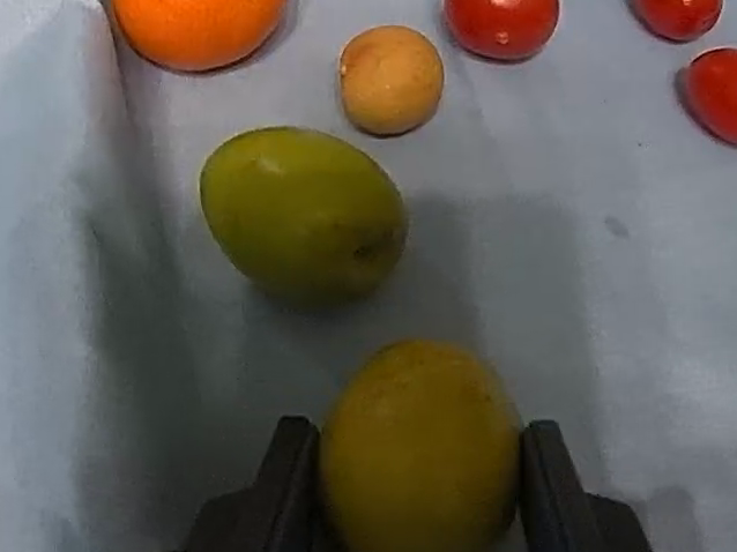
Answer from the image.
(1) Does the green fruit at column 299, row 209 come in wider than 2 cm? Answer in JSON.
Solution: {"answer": true}
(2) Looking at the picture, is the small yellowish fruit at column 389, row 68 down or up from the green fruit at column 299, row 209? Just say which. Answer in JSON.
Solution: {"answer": "up"}
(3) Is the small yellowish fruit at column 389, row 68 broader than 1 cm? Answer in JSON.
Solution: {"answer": true}
